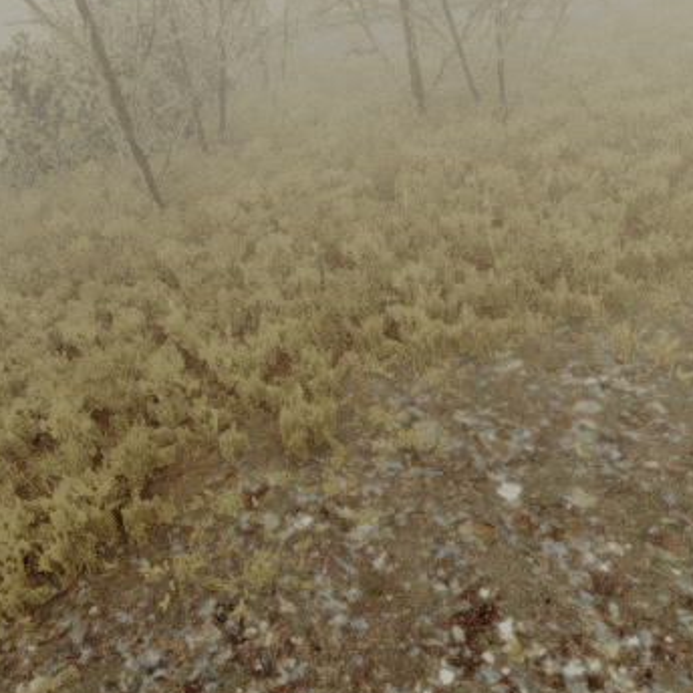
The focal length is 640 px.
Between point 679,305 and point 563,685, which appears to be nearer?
point 563,685

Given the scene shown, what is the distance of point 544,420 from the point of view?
18.4 ft

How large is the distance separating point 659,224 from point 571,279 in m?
1.58

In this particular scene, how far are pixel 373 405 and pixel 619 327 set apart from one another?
7.43ft

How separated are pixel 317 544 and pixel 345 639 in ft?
2.37

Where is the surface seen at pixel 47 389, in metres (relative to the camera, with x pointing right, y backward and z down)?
(-2.99, -6.15, 0.43)

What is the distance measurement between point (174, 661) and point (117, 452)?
66.0 inches

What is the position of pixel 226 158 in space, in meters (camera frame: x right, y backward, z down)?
(-2.29, -11.68, -3.59)

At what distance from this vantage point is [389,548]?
4797 mm

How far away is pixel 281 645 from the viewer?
432cm

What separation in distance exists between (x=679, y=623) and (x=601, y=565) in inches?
19.0

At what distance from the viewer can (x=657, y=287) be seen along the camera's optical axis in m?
6.77

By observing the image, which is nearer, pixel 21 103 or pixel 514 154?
pixel 514 154

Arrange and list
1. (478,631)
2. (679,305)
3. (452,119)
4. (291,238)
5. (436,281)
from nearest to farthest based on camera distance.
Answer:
(478,631) → (679,305) → (436,281) → (291,238) → (452,119)

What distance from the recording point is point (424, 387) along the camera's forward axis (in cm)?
607

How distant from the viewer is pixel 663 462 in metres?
5.14

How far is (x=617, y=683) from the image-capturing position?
13.1ft

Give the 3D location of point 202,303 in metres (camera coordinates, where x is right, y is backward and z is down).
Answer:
(-1.67, -7.24, -0.52)

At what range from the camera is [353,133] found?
36.1 ft

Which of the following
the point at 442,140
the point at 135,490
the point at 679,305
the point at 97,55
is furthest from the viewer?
the point at 442,140

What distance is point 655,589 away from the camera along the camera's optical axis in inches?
173

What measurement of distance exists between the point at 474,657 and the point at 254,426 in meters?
2.62

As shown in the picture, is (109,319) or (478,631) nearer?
(478,631)
